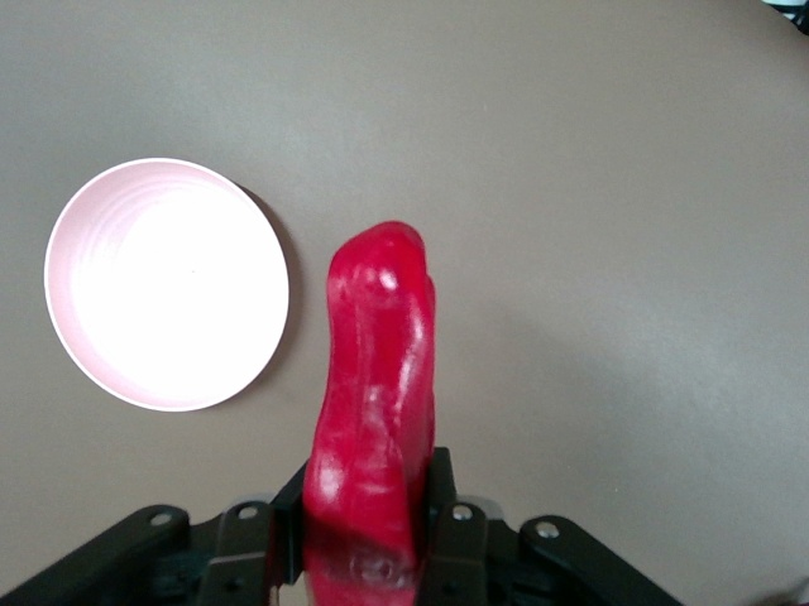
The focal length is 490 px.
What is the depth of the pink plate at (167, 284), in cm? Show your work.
Real size ≈ 19.6 cm
Edges: (166, 159), (166, 409)
Apparent size = 409 − 159 = 250 px
Distance from the camera = focal length × real size / apparent size = 490 × 19.6 / 250 = 38.4 cm
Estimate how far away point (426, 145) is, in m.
0.377
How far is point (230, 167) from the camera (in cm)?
38.9
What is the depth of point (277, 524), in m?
0.114
